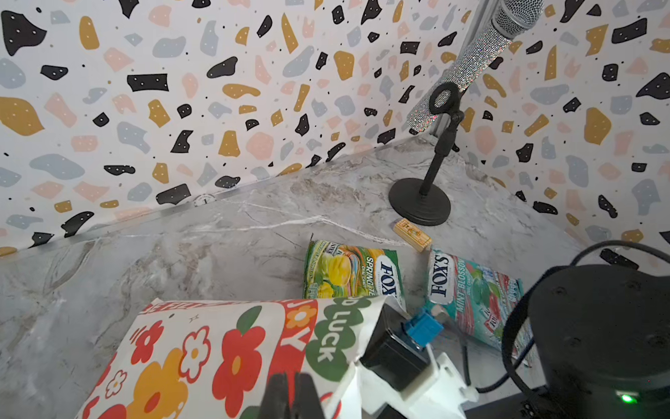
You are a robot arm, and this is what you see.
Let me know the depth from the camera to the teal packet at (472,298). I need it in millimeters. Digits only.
495
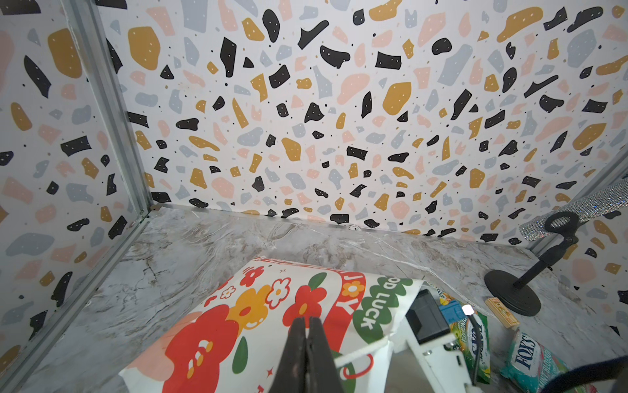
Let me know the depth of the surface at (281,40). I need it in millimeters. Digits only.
407
